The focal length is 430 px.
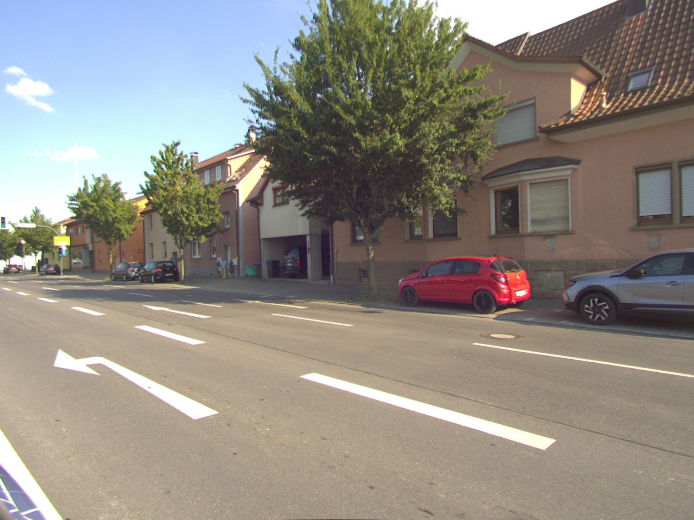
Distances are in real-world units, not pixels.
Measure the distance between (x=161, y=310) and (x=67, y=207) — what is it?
91.2ft

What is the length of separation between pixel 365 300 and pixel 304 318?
4.11 m

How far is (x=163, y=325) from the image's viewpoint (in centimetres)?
1070

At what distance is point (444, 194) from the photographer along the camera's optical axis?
43.1 feet

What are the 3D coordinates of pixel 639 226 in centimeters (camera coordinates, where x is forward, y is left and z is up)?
(1167, -779, 87)

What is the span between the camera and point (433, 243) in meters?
16.3

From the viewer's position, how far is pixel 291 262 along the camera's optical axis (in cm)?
2423

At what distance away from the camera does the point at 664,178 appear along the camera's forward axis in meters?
11.3

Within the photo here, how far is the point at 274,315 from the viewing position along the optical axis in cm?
1278

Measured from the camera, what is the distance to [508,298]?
1096 centimetres

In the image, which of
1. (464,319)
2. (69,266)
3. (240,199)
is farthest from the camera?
(69,266)

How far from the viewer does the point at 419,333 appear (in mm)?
9092

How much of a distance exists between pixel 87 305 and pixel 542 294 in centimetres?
1604

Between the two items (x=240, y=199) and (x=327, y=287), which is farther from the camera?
(x=240, y=199)

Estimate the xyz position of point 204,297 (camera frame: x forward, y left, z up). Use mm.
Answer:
(20067, 6629, -1706)

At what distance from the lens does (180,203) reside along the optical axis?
83.5 ft

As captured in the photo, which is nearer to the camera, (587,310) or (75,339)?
(75,339)

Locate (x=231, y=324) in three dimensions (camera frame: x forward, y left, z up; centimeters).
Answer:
(1053, 283, -154)

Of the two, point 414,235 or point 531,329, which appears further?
point 414,235

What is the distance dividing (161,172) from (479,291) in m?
22.2

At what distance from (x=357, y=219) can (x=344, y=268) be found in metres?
6.09

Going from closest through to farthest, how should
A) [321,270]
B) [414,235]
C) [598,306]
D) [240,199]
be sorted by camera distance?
[598,306]
[414,235]
[321,270]
[240,199]

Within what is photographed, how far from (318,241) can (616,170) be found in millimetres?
14176
